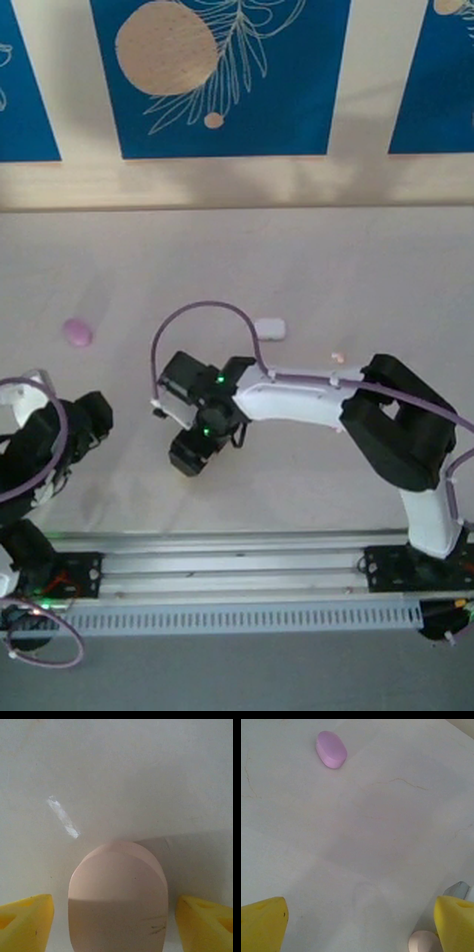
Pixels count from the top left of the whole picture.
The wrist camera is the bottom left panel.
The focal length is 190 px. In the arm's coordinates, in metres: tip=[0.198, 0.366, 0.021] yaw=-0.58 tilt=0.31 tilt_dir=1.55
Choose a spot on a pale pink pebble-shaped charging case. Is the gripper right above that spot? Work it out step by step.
Pale pink pebble-shaped charging case: at (117, 898)
Where the gripper would land: (114, 903)
Error right in the picture ≈ 0.003 m
Error up in the picture ≈ 0.009 m
Picture right, in the arm's axes = (cos(yaw), sin(yaw)) = (cos(-0.58), sin(-0.58)) = (0.836, -0.548)
Picture up, in the arm's axes = (-sin(yaw), cos(yaw)) = (0.548, 0.836)
Move = error right · picture right + error up · picture up = 0.003 · (0.836, -0.548) + 0.009 · (0.548, 0.836) = (0.007, 0.006) m
New position = tip + move = (0.198, 0.366) + (0.007, 0.006) = (0.205, 0.372) m
Distance to move = √(0.007² + 0.006²) = 0.009 m
Lined up (within 0.02 m)? 0.009 < 0.02, so yes
